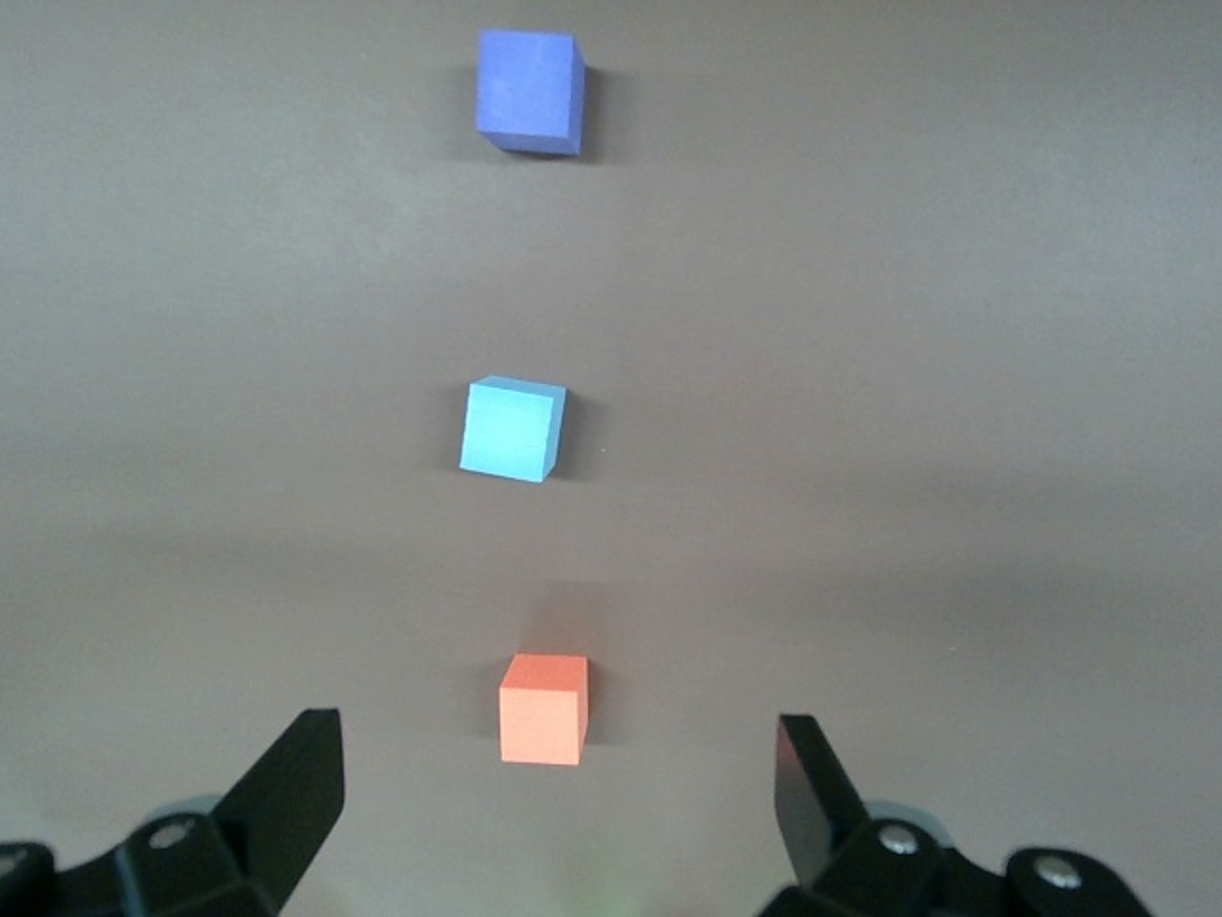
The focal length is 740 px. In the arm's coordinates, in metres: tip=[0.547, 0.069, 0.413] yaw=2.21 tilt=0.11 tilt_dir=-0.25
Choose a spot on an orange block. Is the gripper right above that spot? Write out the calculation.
Orange block: pixel (547, 711)
Going straight down, the gripper lands at: (643, 439)
Offset right in the image ≈ -0.072 m
Offset up in the image ≈ -0.203 m
Image right, in the arm's axes = (cos(yaw), sin(yaw)) = (cos(2.21), sin(2.21)) = (-0.597, 0.803)
Image up, in the arm's axes = (-sin(yaw), cos(yaw)) = (-0.803, -0.597)
Move = offset right · image right + offset up · image up = -0.072 · (-0.597, 0.803) + (-0.203) · (-0.803, -0.597) = (0.206, 0.063) m
Goal = tip + move = (0.547, 0.069) + (0.206, 0.063) = (0.753, 0.132) m
Distance to move = √(0.206² + 0.063²) = 0.215 m
Lined up (within 0.02 m)? 0.215 ≥ 0.02, so no
